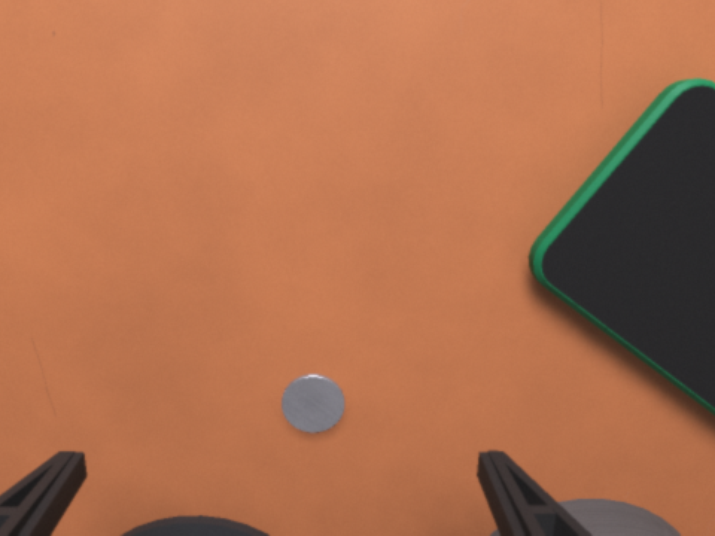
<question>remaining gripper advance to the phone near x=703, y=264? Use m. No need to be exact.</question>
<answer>Approximately 0.04 meters.</answer>
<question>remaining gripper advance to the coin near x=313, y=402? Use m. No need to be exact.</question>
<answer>Approximately 0.05 meters.</answer>
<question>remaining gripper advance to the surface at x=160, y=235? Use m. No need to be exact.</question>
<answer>Approximately 0.05 meters.</answer>
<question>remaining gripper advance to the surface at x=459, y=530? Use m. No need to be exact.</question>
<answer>Approximately 0.05 meters.</answer>
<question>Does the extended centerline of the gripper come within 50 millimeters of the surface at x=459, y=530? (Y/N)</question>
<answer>N</answer>
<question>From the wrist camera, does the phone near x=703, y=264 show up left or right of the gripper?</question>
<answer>Right!</answer>
